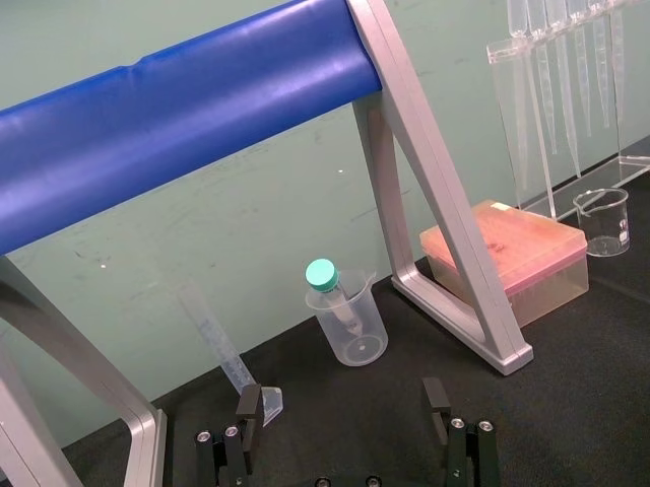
How far does the camera sit from the spot at <465, 398> in centimetres? Tell me briefly.
Answer:
28.0 centimetres from the camera.
How far back from the lens is the spot at <111, 294> in centimetres? Tell me briefly.
Answer:
Around 66.3 centimetres.
How far is it from the spot at <111, 294> over to the spot at <505, 78> in centimetres? Answer in a sentence.
Answer:
I'd say 64.6 centimetres.
